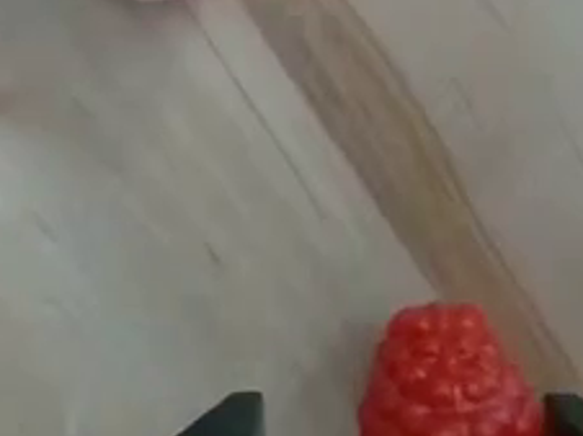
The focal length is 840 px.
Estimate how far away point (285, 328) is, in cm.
11.2
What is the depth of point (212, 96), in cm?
10.8
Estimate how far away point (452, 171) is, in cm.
10.7
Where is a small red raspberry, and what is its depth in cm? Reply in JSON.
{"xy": [444, 416], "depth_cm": 9.6}
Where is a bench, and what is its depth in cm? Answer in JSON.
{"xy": [39, 341], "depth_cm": 11.5}
